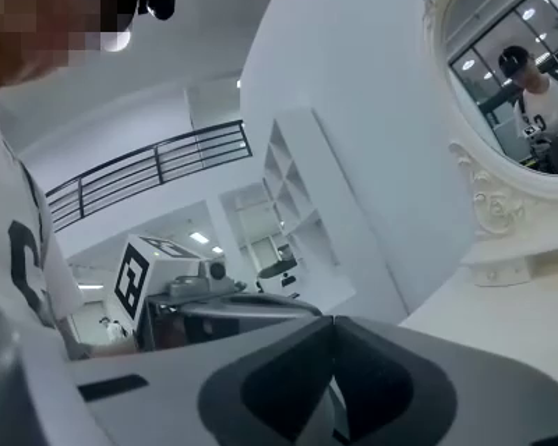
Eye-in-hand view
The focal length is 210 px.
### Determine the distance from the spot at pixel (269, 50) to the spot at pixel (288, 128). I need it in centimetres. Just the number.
106.2

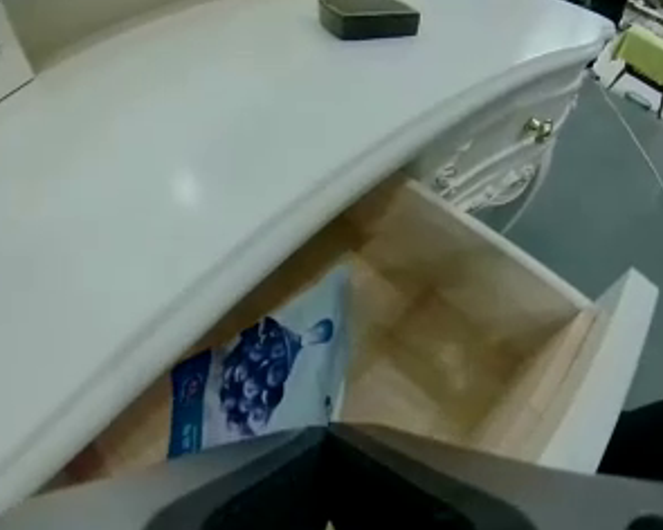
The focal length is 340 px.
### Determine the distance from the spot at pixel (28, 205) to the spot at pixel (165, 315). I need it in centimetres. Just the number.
10.9

